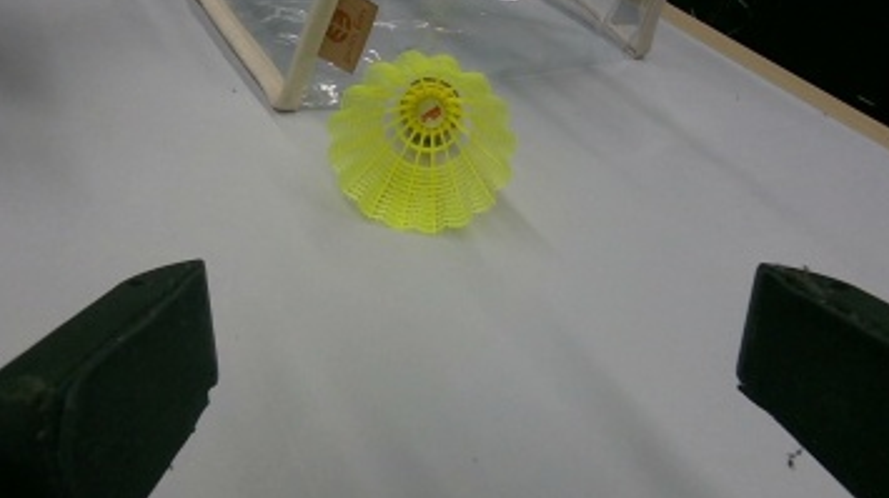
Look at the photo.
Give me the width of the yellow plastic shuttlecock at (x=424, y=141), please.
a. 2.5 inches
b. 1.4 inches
a.
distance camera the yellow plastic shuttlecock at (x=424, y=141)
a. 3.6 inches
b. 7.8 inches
b.
